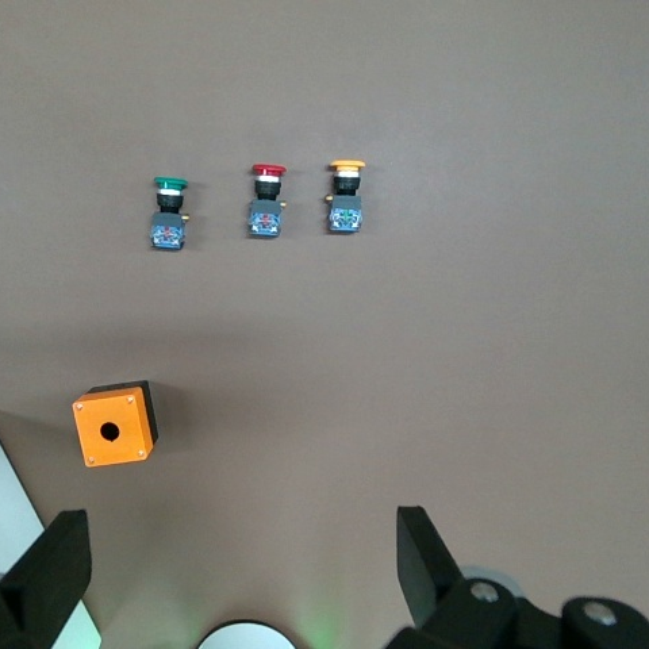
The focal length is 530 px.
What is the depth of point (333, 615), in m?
0.699
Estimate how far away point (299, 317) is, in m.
0.627
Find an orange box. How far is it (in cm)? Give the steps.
Position in the image: (116, 426)
Edges: (78, 430), (154, 418)
Apparent size = √((154 − 78)² + (430 − 418)²) = 77 px
True size ≈ 8.5 cm
Distance from the camera = focal length × true size / apparent size = 530 × 8.5 / 77 = 58.5 cm
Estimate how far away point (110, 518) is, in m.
0.672
